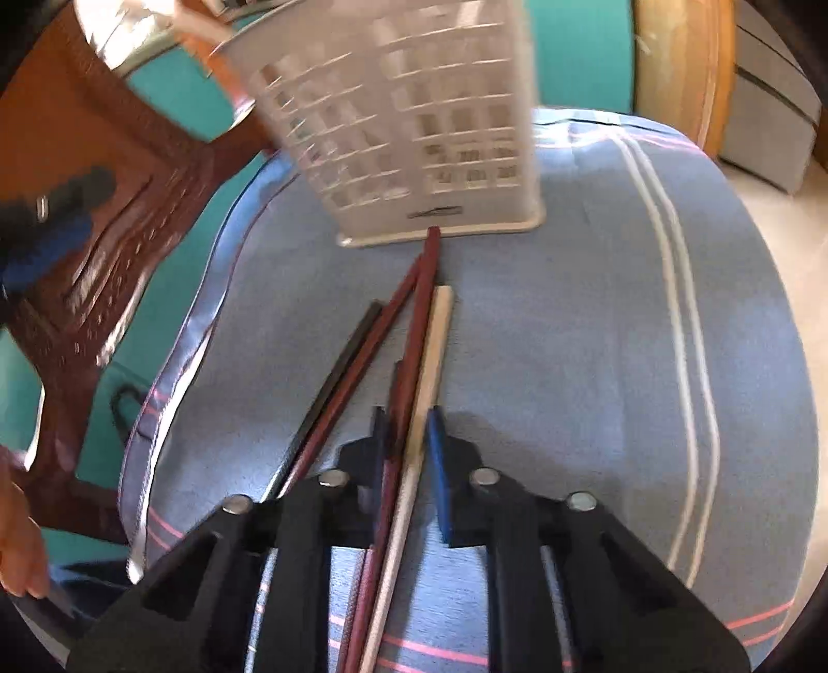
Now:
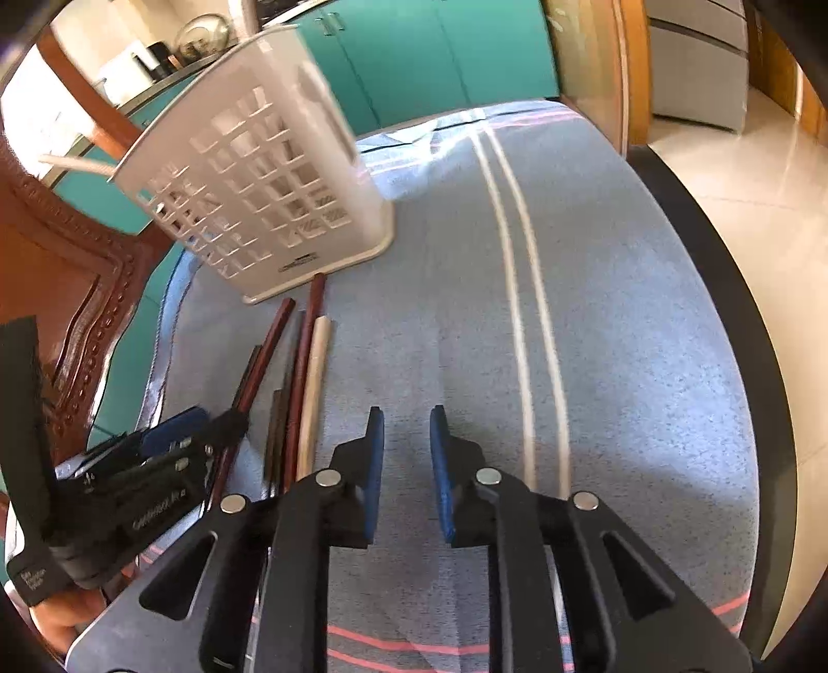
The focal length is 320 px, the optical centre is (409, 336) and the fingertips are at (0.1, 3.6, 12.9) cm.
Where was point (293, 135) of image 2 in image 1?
[506, 68]
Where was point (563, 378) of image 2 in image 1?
[716, 403]
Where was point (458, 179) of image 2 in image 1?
[611, 179]
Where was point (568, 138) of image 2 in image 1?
[704, 173]
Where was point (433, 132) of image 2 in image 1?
[569, 122]
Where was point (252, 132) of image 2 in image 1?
[462, 45]
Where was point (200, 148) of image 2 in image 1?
[384, 36]
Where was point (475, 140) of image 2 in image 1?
[620, 144]
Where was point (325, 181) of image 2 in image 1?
[513, 133]
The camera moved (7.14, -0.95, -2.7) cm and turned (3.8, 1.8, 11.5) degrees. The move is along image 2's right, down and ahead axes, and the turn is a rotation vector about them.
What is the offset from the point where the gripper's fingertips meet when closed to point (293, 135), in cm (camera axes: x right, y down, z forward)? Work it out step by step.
Same point in image 1: (506, 68)
Lens distortion: too large to triangulate
Depth by eye ~ 12.7 cm
Right of the camera ~ -5.8 cm
Down from the camera ~ -9.9 cm
Offset = (right, down, depth) - fingertips = (-5.8, -9.9, 12.7) - (0.1, 3.6, 12.9) = (-5.9, -13.5, -0.2) cm
Between the fingers? no
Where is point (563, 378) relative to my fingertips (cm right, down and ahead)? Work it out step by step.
Same point in image 1: (716, 403)
Lens distortion: too large to triangulate
Depth by eye ~ 11.8 cm
Right of the camera ~ 6.2 cm
Down from the camera ~ 1.7 cm
Offset = (right, down, depth) - fingertips = (6.2, 1.7, 11.8) - (0.1, 3.6, 12.9) = (6.1, -1.9, -1.1) cm
Between the fingers? no
